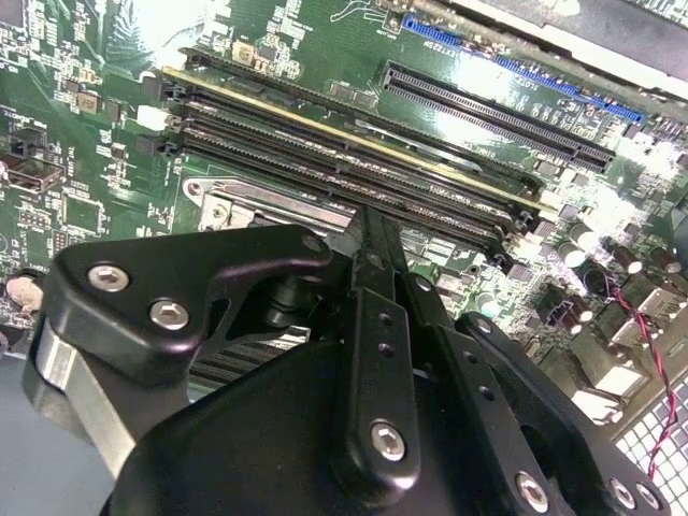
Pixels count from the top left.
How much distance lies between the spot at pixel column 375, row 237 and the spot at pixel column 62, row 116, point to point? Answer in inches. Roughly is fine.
5 in

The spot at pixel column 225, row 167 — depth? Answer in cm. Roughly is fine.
17 cm

